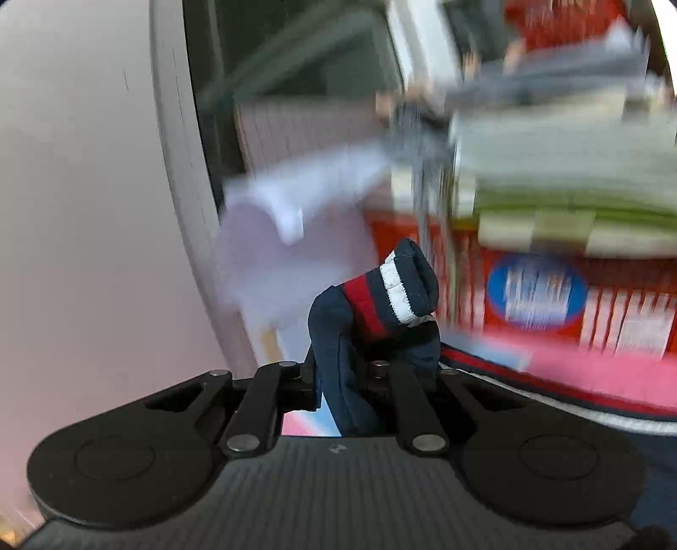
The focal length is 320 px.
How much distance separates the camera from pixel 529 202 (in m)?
0.202

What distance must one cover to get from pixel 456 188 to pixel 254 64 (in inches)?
9.24

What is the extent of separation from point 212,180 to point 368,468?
0.253 metres

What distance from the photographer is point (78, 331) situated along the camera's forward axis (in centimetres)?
17.7

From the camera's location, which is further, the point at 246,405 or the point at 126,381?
the point at 126,381

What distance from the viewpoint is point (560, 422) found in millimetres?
57

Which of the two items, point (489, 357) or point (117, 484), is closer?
point (117, 484)

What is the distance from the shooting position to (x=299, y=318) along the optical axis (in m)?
0.308

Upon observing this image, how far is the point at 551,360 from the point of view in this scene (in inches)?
9.50

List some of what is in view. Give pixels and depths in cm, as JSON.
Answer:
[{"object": "red box", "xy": [538, 291], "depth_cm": 25.7}]

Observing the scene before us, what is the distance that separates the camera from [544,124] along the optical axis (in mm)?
180

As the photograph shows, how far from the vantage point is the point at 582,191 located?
0.166 meters

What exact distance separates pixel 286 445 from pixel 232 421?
0.053 ft

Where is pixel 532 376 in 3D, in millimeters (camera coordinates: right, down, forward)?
(175, 91, 235)

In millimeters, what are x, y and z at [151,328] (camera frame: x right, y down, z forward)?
(-145, 42, 215)

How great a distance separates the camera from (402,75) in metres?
0.416

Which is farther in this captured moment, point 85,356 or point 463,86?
point 463,86

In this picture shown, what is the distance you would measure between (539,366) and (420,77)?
455mm
